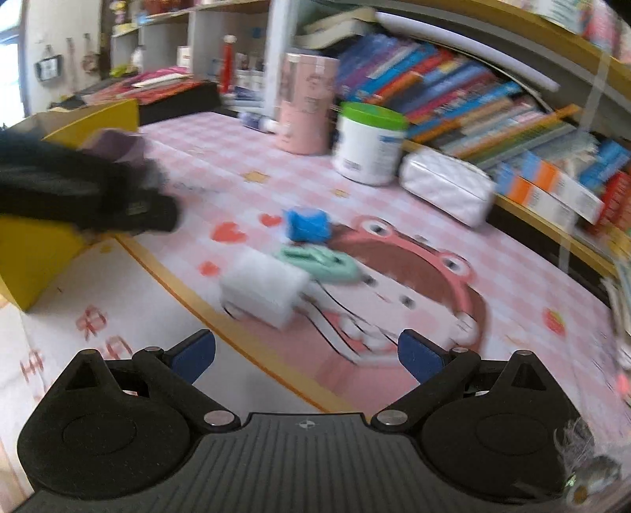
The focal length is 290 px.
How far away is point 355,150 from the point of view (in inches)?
14.27

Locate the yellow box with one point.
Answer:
(36,253)

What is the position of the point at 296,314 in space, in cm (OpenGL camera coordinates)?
(-0.6, -3.8, -21.1)

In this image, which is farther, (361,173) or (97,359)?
(361,173)

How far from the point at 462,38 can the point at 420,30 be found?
0.071 metres

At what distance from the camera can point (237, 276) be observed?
19.8 centimetres

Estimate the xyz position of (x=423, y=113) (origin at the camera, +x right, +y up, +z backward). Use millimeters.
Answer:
(206, 256, -434)

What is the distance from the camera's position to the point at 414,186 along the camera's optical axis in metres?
0.363

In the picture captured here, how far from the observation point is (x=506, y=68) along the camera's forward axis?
0.993 ft

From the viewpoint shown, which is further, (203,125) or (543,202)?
(203,125)

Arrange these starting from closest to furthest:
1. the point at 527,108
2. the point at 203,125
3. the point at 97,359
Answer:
the point at 97,359, the point at 527,108, the point at 203,125

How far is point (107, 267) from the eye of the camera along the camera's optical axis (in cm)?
21.7

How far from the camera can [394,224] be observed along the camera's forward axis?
0.323 meters

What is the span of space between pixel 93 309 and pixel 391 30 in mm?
579

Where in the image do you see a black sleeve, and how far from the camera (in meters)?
[79, 197], 0.102 meters

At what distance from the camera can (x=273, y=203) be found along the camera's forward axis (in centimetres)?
32.2

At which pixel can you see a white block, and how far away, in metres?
(264, 292), 0.189 metres

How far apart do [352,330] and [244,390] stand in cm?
8.7

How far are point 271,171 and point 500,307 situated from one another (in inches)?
12.74

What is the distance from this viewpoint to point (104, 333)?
0.170 m
